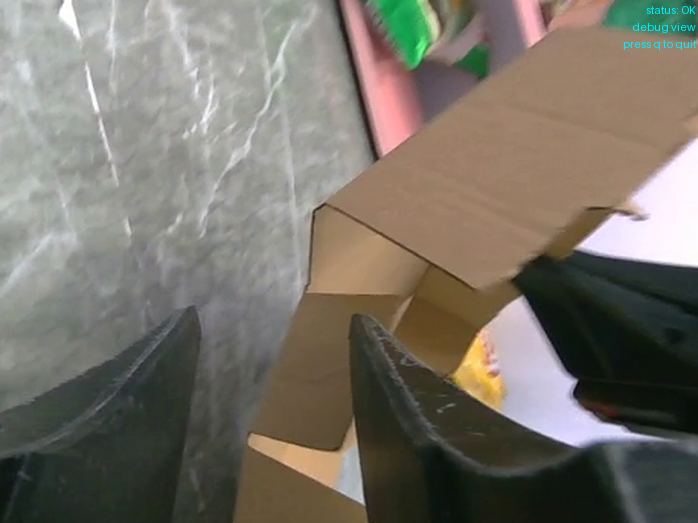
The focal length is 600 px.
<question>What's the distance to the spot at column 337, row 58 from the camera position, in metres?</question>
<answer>Roughly 0.622 metres from the viewpoint.</answer>
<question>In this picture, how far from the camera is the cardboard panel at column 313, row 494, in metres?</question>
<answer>Depth: 0.160 metres.</answer>
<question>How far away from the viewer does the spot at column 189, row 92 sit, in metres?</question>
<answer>I'd say 0.352 metres.</answer>
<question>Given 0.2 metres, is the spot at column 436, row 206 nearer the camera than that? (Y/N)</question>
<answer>Y</answer>
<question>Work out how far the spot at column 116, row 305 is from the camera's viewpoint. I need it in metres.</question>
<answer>Somewhere near 0.260 metres.</answer>
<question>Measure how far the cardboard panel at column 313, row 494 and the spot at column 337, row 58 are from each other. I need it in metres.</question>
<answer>About 0.538 metres apart.</answer>
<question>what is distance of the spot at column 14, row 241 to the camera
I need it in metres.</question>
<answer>Roughly 0.218 metres.</answer>
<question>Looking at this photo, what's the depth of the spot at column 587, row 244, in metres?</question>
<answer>The spot at column 587, row 244 sits about 0.816 metres away.</answer>
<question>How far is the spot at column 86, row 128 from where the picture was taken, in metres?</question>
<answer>It's roughly 0.265 metres from the lens.</answer>
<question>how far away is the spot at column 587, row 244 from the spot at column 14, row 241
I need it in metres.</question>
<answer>~0.744 metres</answer>
